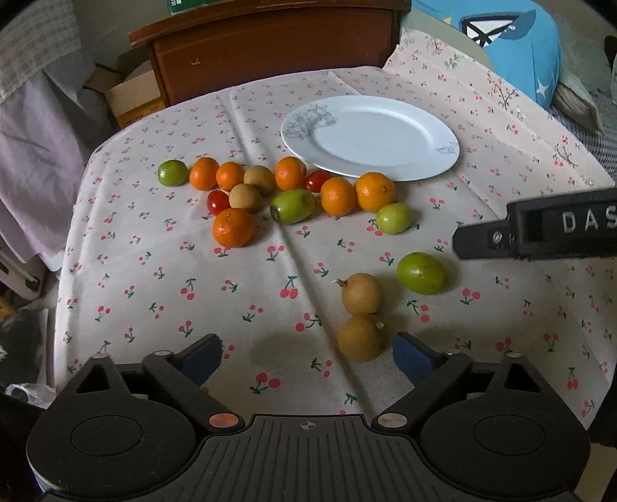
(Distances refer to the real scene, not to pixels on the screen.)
The spot at pixel (x=353, y=345) lies at a distance from the spot at pixel (x=344, y=148) of about 21.1 centimetres.
Judging by eye, the spot at pixel (x=443, y=41) is 32.1 centimetres from the camera.
Between the plate @ (x=443, y=133) and the brown fruit @ (x=361, y=339), the distance is 27.3 centimetres.
In this photo, of the plate @ (x=443, y=133) and the brown fruit @ (x=361, y=339), the one closer to the camera is the brown fruit.
The spot at pixel (x=353, y=345) is at a depth of 15.2 centimetres.
The camera is separated from the spot at pixel (x=224, y=345) by 17.2 centimetres.
